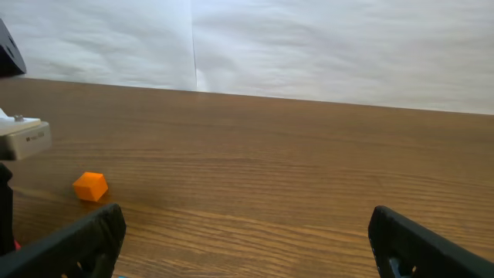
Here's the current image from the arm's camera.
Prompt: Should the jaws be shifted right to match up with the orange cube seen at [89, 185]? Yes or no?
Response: no

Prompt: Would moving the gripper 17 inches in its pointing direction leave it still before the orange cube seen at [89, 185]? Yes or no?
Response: no

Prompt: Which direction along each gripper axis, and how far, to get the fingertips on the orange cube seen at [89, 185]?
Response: 8.0 inches to the left; 5.1 inches down; 7.1 inches forward

